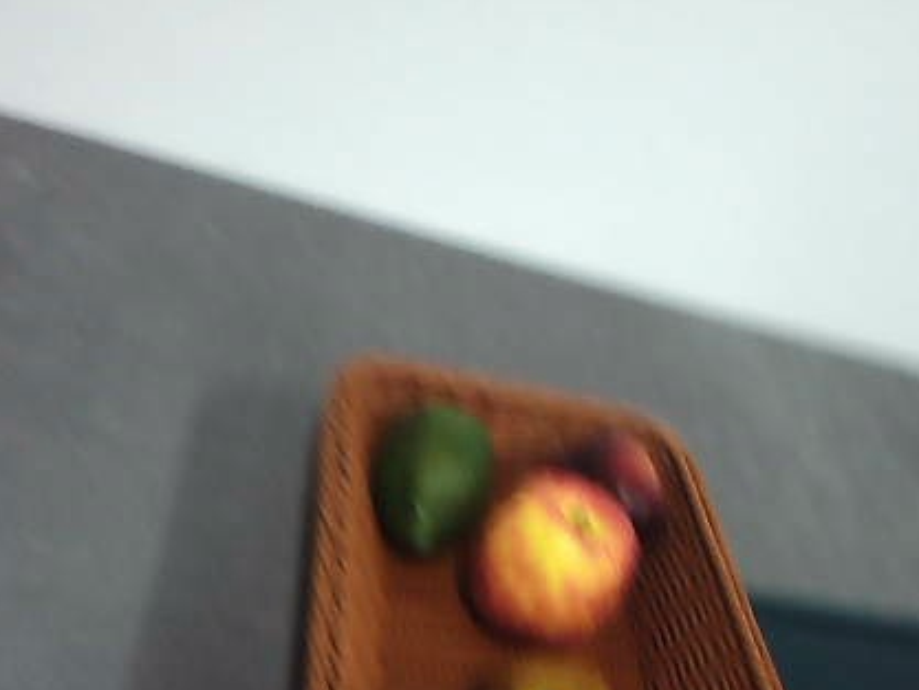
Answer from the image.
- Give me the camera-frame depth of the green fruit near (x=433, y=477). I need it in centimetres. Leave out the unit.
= 45
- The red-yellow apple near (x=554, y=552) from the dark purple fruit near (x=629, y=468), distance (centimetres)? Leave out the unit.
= 8
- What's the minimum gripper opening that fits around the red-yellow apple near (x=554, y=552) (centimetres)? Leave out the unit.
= 7
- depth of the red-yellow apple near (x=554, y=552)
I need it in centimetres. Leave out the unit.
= 41
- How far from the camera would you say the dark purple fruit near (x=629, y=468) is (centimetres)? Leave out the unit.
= 48
